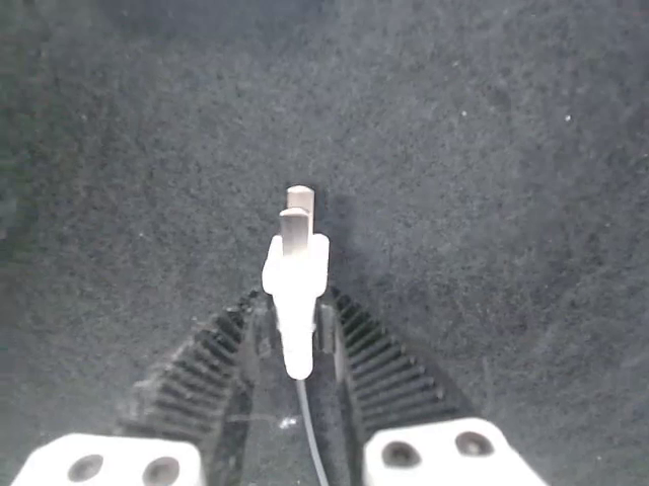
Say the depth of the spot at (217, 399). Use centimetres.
8.6

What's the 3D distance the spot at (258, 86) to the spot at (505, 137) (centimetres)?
5.8

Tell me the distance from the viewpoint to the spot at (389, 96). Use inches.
4.1

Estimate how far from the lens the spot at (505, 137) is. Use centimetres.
10.8

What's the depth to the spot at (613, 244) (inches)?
4.7

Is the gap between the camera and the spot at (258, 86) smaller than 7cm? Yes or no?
No

